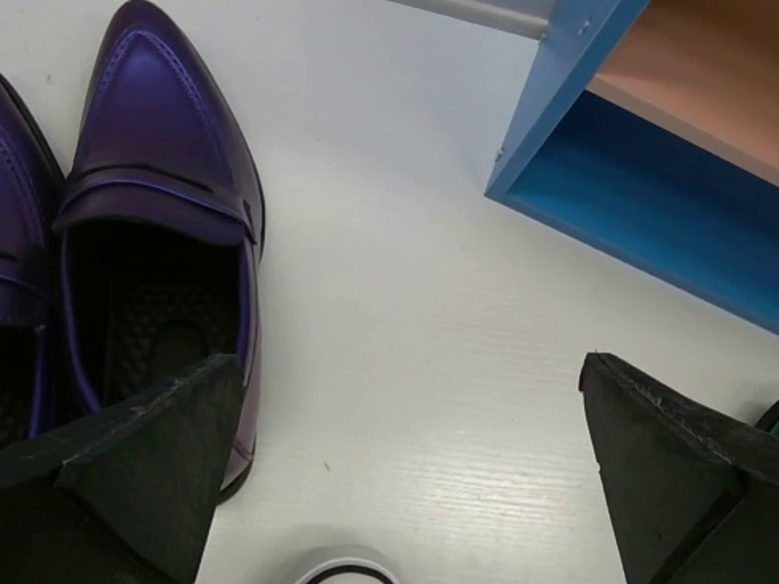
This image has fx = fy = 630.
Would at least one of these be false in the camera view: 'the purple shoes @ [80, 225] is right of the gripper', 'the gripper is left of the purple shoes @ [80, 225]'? yes
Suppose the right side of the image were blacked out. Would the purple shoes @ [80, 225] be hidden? no
